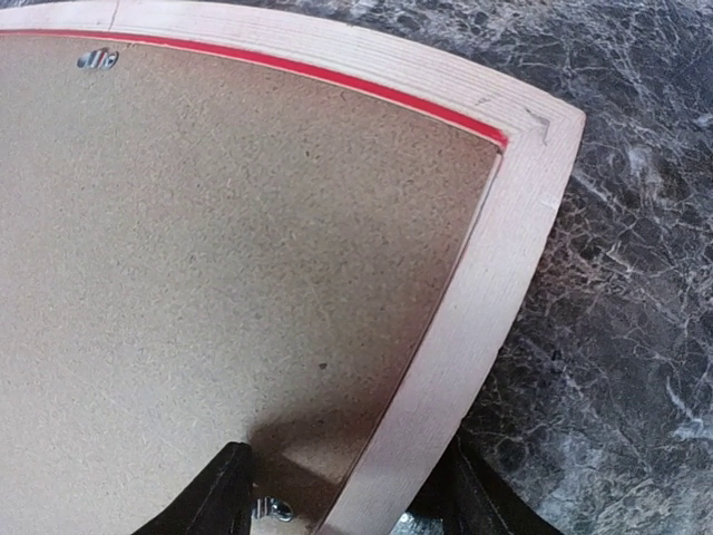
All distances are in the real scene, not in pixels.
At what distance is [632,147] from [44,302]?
0.210 m

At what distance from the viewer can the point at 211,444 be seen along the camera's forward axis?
10.1cm

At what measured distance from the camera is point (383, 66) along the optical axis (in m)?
0.091

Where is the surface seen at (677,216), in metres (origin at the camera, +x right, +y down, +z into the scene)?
(0.099, -0.015, 0.083)

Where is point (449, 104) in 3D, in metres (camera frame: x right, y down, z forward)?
(0.026, -0.041, 0.088)

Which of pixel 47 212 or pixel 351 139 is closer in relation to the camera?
pixel 351 139

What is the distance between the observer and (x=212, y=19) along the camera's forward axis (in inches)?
4.03

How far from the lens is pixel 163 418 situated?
0.104 meters

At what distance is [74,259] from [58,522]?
0.420ft

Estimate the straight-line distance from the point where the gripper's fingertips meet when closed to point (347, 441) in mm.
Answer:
6

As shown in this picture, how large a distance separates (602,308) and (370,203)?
0.230ft

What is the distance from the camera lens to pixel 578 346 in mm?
90

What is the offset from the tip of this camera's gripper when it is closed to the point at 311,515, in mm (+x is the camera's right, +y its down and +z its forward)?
(-11, 19, 1)

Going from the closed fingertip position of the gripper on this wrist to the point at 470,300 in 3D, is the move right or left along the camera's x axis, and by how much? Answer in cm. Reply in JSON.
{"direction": "right", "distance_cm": 2.8}

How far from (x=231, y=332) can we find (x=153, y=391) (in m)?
0.036

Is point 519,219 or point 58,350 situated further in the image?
point 58,350

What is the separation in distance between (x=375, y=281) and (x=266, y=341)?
0.109 ft

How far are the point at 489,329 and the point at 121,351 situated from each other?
0.110 m

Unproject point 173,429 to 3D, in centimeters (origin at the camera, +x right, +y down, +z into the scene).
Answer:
(-5.4, 5.0, 10.3)

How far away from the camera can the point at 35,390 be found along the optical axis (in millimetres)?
116

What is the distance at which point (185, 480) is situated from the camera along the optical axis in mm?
102

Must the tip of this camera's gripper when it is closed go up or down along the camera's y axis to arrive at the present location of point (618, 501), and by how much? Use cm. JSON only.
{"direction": "down", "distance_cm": 2.1}

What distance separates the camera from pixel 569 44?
0.298ft

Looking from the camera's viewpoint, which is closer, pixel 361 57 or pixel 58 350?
pixel 361 57

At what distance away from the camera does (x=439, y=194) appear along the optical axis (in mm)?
93
